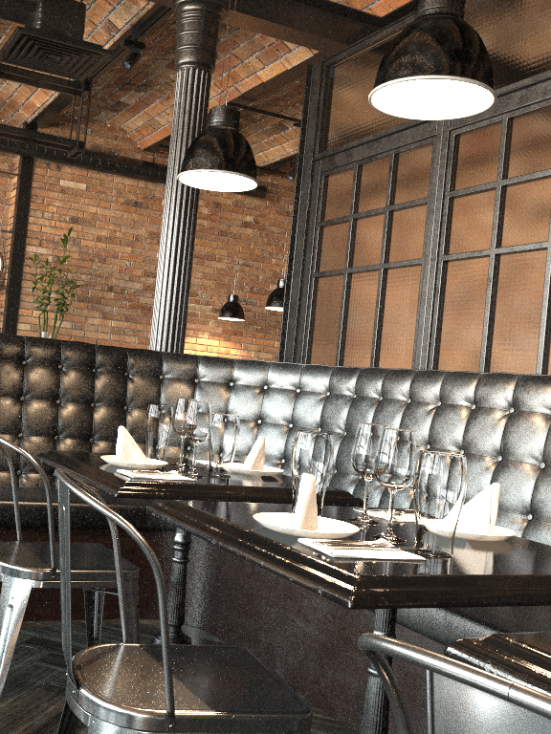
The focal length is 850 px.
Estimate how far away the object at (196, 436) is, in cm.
276.9
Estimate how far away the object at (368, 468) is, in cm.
210.7
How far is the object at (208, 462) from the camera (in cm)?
327.9
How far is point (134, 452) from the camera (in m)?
2.84
